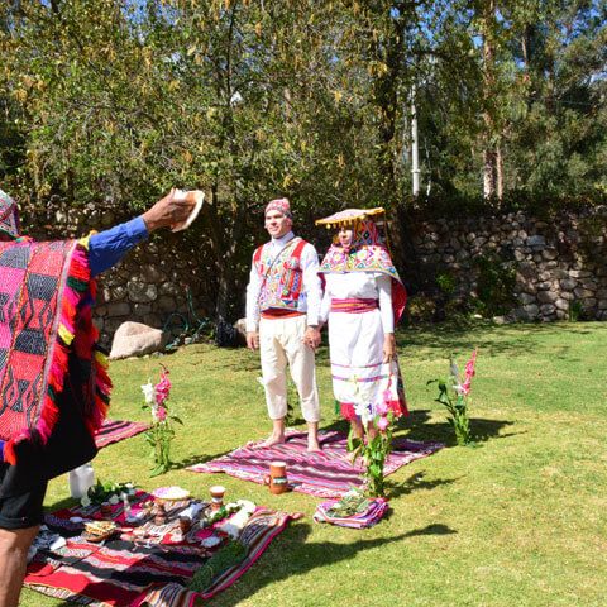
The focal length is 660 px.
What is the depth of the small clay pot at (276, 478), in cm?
442.6
